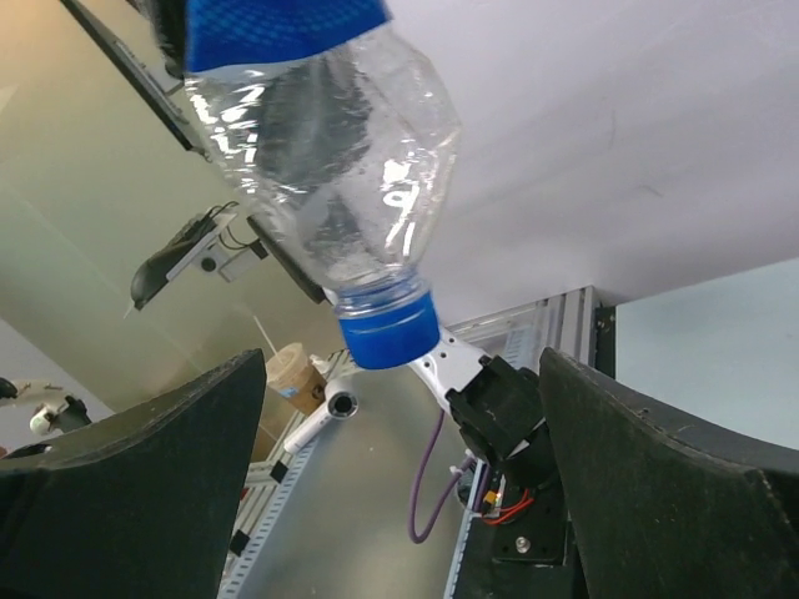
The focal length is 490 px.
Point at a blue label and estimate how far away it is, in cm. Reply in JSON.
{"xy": [231, 31], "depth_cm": 10.8}
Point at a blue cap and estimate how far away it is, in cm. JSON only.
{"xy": [387, 340], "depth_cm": 14.4}
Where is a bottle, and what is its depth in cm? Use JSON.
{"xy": [328, 119], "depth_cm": 11.6}
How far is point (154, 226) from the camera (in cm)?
125.6
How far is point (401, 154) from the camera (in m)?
0.123
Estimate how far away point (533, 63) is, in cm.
56.5
